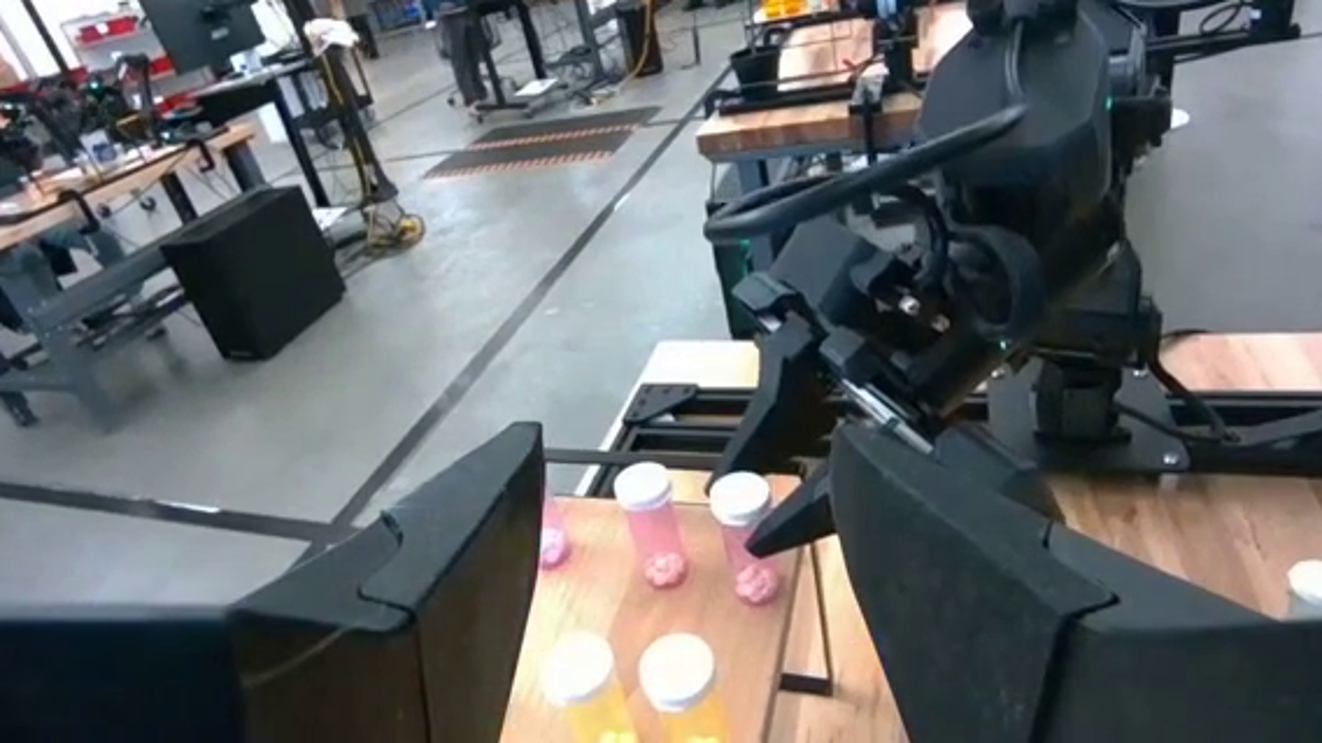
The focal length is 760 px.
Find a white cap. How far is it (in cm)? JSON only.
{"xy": [678, 662], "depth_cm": 26.4}
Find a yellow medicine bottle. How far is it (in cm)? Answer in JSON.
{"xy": [578, 683], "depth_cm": 26.8}
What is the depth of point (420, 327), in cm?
294.4
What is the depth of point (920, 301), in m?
0.313
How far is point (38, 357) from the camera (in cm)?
310.2
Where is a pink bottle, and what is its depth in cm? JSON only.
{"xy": [641, 485], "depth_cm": 35.1}
